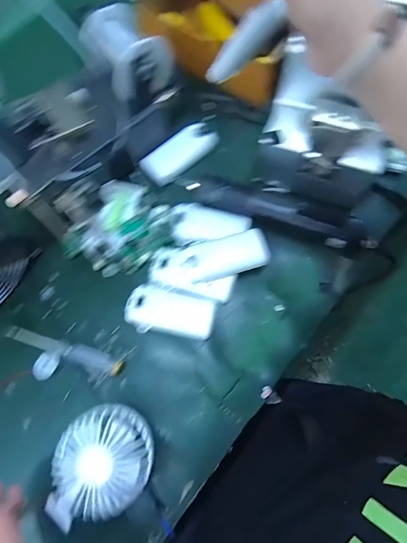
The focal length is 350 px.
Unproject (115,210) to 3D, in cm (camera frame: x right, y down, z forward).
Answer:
(-10.7, -7.3, 42.2)

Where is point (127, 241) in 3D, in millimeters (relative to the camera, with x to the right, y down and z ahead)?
(-89, -36, 410)

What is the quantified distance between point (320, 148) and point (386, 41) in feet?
0.47

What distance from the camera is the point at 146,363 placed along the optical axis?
0.38 m

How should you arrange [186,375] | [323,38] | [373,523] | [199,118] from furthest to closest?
[199,118] → [186,375] → [323,38] → [373,523]

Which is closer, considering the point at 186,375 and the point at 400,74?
the point at 400,74

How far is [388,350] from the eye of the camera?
1088mm

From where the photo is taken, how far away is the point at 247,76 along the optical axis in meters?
0.48

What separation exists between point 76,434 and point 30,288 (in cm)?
17.9

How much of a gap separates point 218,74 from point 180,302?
238mm

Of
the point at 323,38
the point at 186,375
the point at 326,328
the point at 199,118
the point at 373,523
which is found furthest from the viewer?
the point at 326,328

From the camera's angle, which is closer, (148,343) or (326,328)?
(148,343)

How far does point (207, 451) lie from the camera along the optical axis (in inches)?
14.03

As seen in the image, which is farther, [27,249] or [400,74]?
[27,249]

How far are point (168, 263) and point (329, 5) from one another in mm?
265

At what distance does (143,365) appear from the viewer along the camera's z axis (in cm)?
38.0

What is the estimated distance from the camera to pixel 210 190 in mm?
413

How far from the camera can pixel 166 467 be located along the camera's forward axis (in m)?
0.35

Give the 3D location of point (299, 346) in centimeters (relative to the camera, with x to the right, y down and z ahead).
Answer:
(10.5, 8.1, 38.1)

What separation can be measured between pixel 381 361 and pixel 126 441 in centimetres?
99.0

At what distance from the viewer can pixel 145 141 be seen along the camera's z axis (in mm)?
453

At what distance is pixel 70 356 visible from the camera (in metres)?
0.38

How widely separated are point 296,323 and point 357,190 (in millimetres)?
178
